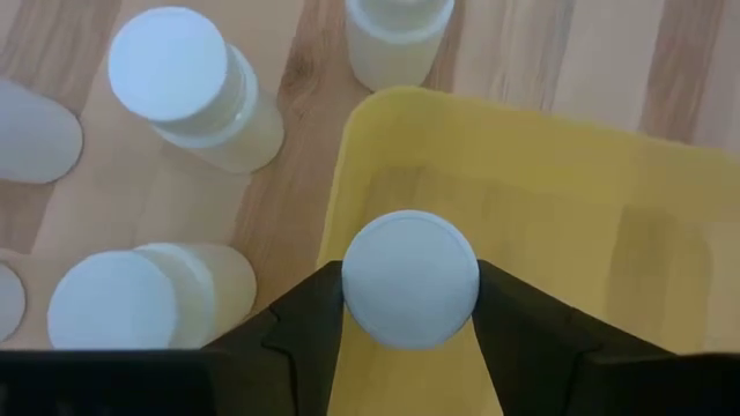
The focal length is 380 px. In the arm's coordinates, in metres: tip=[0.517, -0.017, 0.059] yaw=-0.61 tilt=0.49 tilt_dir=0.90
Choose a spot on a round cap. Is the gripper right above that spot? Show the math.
Round cap: at (409, 266)
Spot straight below the gripper: (407, 273)
Offset right in the image ≈ -0.001 m
Offset up in the image ≈ 0.002 m
Image right, in the arm's axes = (cos(yaw), sin(yaw)) = (cos(-0.61), sin(-0.61)) = (0.820, -0.573)
Image up, in the arm's axes = (-sin(yaw), cos(yaw)) = (0.573, 0.820)
Move = offset right × image right + offset up × image up = -0.001 × (0.820, -0.573) + 0.002 × (0.573, 0.820) = (0.000, 0.002) m
New position = tip + move = (0.517, -0.017) + (0.000, 0.002) = (0.517, -0.015) m
Length of the move = √(0.000² + 0.002²) = 0.002 m
Lined up (within 0.02 m)? 0.002 < 0.02, so yes
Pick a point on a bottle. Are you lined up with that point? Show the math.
Bottle: at (180, 75)
Spot straight below the gripper: (407, 273)
Offset right in the image ≈ -0.066 m
Offset up in the image ≈ 0.056 m
Image right, in the arm's axes = (cos(yaw), sin(yaw)) = (cos(-0.61), sin(-0.61)) = (0.820, -0.573)
Image up, in the arm's axes = (-sin(yaw), cos(yaw)) = (0.573, 0.820)
Move = offset right × image right + offset up × image up = -0.066 × (0.820, -0.573) + 0.056 × (0.573, 0.820) = (-0.022, 0.084) m
New position = tip + move = (0.517, -0.017) + (-0.022, 0.084) = (0.495, 0.067) m
Length of the move = √((-0.022)² + 0.084²) = 0.087 m
Lined up (within 0.02 m)? 0.087 ≥ 0.02, so no
